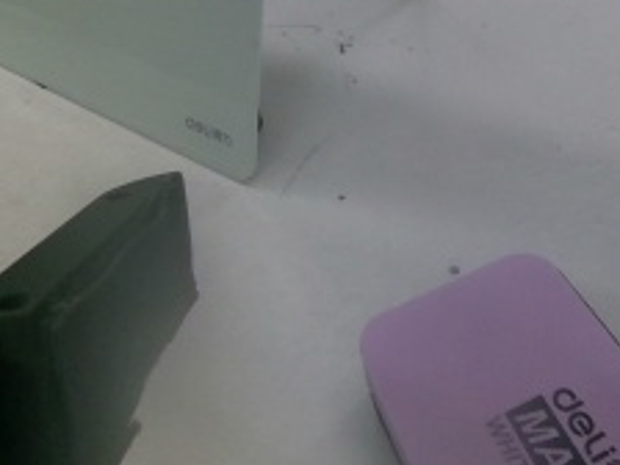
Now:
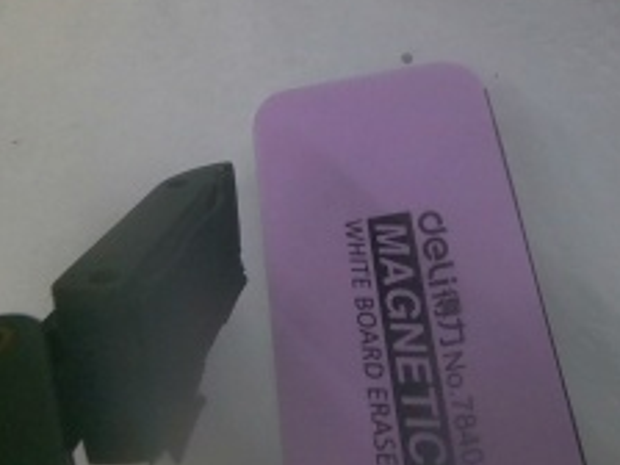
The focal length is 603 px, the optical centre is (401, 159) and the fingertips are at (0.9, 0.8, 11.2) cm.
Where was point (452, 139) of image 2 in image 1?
[549, 318]
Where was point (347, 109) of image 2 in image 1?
[444, 316]
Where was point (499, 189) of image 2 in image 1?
[611, 351]
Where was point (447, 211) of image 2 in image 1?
[574, 385]
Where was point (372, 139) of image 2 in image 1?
[478, 337]
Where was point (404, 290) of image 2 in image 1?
out of view
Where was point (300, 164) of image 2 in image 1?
[421, 378]
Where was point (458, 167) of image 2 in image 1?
[565, 342]
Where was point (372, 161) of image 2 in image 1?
[487, 358]
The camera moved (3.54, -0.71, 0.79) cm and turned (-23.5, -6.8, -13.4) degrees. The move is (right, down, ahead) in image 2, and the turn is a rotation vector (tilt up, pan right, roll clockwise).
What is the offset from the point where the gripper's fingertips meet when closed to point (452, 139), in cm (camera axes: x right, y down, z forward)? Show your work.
In image 1: (549, 318)
Lens distortion: small
With the camera's turn undone = (549, 318) rotated by (23.5, 6.8, 13.4) degrees = (609, 108)
Disparity in x = 609 − 452 = 157 px
Pixels from centre = 609 − 401 = 208 px
Depth = (focal length × move right − pixels from centre × move ahead) ÷ disparity = (603 × 3.54 − 208 × 0.79) ÷ 157 = (2134.62 − 164.32) ÷ 157 = 1970.3 ÷ 157 = 12.5 cm
Right of the camera = (x − centre x) × depth ÷ focal length = (452 − 401) × 12.5 ÷ 603 = 1.1 cm
Down from the camera = (y − centre y) × depth ÷ focal length = (139 − 159) × 12.5 ÷ 603 = -0.4 cm
From the fingertips = (right, down, depth) − fingertips = (1.1, -0.4, 12.5) − (0.9, 0.8, 11.2) = (0.2, -1.2, 1.3) cm
Between the fingers? no
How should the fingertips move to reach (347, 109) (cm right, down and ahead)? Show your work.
In image 1: (444, 316)
Lens distortion: small
With the camera's turn undone = (444, 316) rotated by (23.5, 6.8, 13.4) degrees = (507, 81)
Disparity in x = 507 − 347 = 160 px
Pixels from centre = 507 − 401 = 106 px
Depth = (focal length × move right − pixels from centre × move ahead) ÷ disparity = (603 × 3.54 − 106 × 0.79) ÷ 160 = (2134.62 − 83.74) ÷ 160 = 2050.88 ÷ 160 = 12.8 cm
Right of the camera = (x − centre x) × depth ÷ focal length = (347 − 401) × 12.8 ÷ 603 = -1.1 cm
Down from the camera = (y − centre y) × depth ÷ focal length = (109 − 159) × 12.8 ÷ 603 = -1.1 cm
From the fingertips = (right, down, depth) − fingertips = (-1.1, -1.1, 12.8) − (0.9, 0.8, 11.2) = (-2.0, -1.9, 1.6) cm
Between the fingers? no
